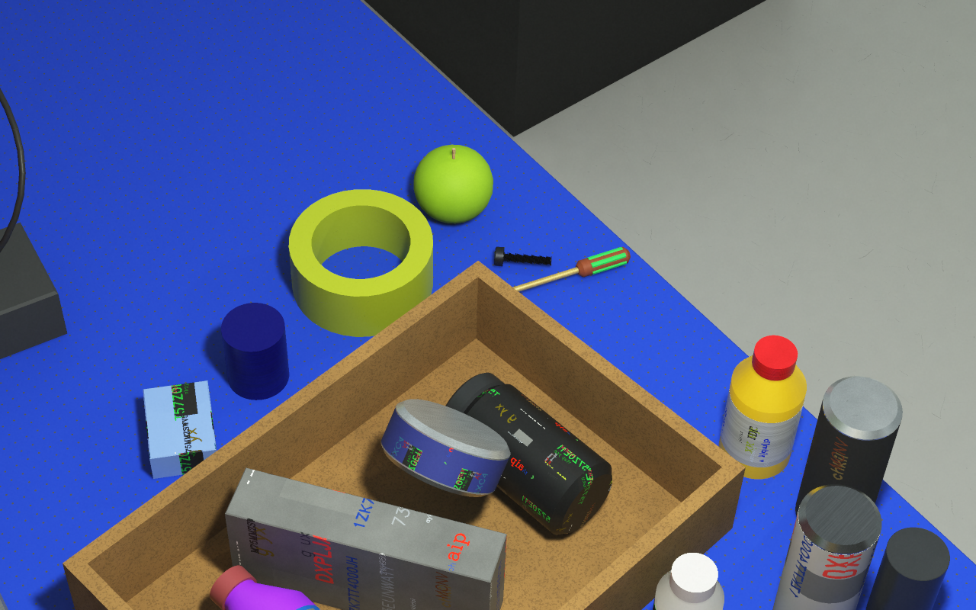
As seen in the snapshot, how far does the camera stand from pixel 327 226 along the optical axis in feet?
4.904

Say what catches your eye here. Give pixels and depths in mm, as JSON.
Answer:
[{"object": "screwdriver", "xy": [585, 267], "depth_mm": 1504}]

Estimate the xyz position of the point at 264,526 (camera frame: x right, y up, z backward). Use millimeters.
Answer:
(-146, -145, -1258)

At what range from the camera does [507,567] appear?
133.7 cm

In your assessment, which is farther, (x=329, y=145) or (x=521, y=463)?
(x=329, y=145)

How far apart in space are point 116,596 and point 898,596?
512mm

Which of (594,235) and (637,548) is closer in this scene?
(637,548)

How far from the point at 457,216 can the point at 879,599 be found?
45.6 centimetres

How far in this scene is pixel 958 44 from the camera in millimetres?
2894

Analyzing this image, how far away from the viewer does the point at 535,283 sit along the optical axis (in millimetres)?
1497

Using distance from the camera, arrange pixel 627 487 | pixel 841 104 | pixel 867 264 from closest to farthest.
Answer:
1. pixel 627 487
2. pixel 867 264
3. pixel 841 104

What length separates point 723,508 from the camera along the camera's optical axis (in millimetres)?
1324

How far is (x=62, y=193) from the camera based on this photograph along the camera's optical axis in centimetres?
156.0

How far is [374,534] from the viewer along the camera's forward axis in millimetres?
1252

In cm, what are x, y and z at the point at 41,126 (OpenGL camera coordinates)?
(-37.5, 14.9, -160.9)

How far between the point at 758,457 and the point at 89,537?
1.567ft

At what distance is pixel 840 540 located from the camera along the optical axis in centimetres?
120.1
